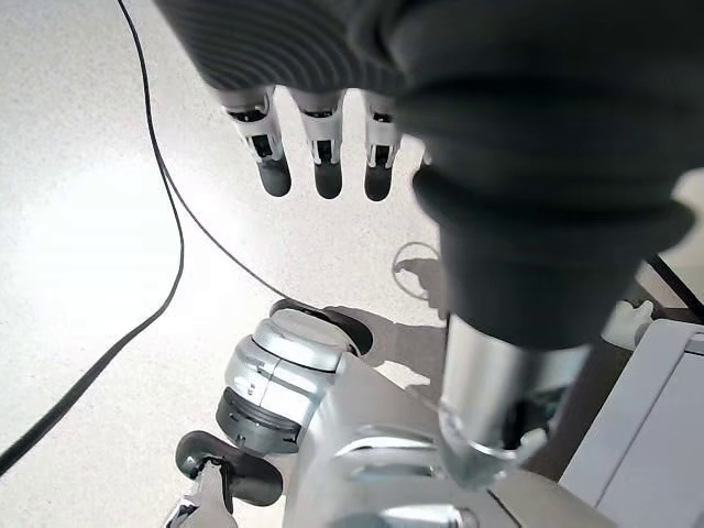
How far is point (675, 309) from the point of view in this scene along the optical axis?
2.621 ft

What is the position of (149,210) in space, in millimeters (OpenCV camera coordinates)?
(-344, -139, 592)

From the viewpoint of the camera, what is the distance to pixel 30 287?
55.0 cm

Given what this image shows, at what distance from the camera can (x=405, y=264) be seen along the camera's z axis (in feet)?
2.240

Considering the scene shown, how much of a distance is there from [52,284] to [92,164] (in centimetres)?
21.1

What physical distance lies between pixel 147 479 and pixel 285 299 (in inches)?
14.69

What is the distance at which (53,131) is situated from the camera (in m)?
0.571

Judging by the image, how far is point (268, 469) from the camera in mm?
592

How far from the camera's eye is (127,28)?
1.985ft

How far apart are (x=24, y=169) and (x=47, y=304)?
0.735 ft

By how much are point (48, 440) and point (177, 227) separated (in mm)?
402

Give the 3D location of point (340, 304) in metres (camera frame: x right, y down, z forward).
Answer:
(-0.012, 0.026, 0.652)

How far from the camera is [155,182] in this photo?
0.597 metres

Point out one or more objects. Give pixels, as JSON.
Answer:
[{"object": "black cable", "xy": [180, 238]}]

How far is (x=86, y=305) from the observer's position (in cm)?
56.5
